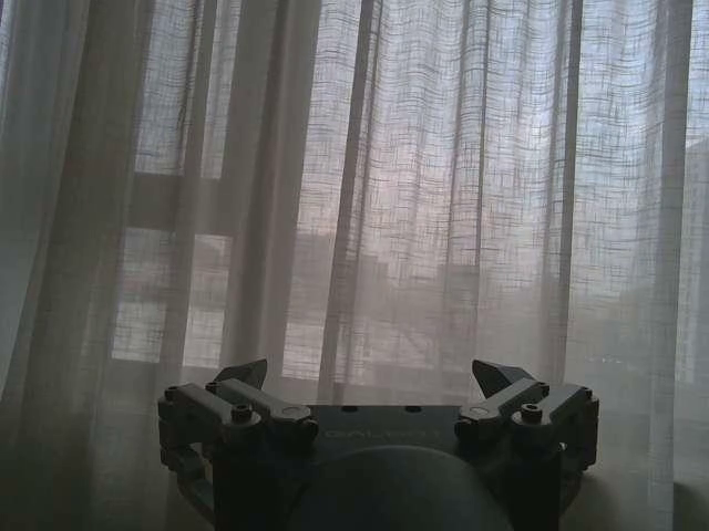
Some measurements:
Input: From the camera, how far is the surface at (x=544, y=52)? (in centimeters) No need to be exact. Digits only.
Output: 84
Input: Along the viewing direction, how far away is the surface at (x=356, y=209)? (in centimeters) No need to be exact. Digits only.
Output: 81
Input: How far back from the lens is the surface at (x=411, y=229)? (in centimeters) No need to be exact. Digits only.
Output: 84
